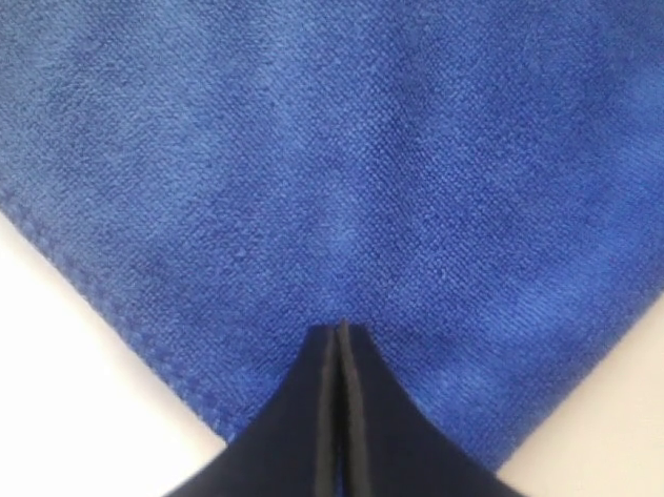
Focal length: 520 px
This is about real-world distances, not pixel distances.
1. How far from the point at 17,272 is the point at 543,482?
136 millimetres
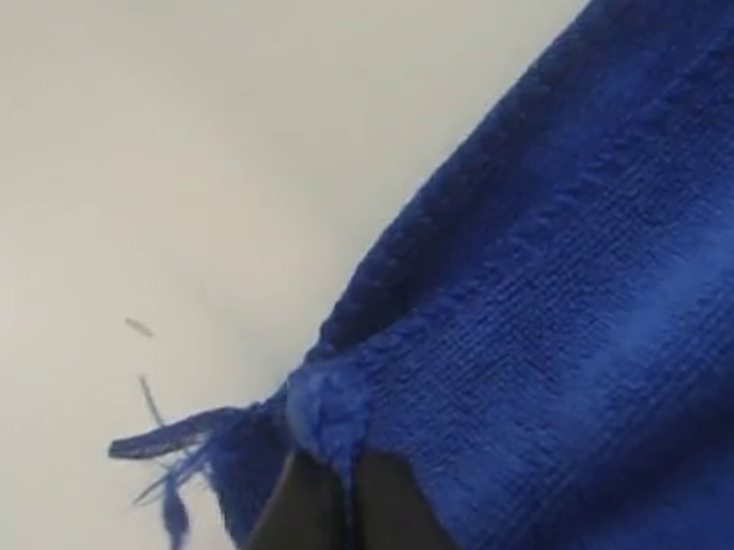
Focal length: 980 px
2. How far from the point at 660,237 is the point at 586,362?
24 millimetres
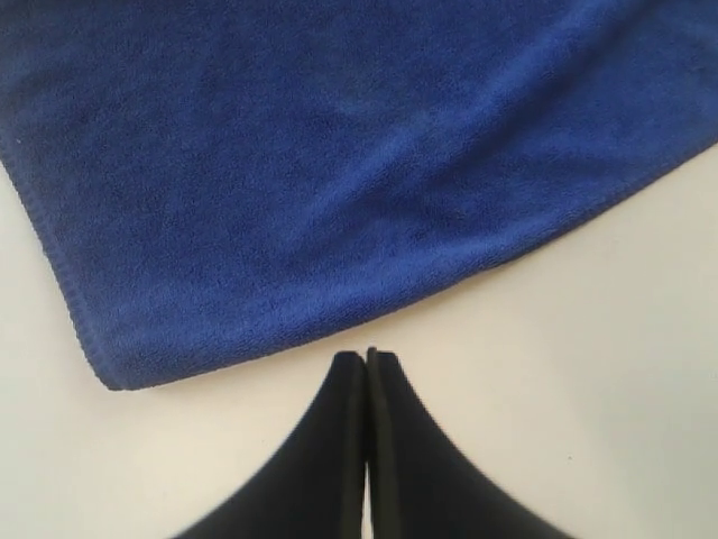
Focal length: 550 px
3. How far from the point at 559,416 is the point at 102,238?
220 millimetres
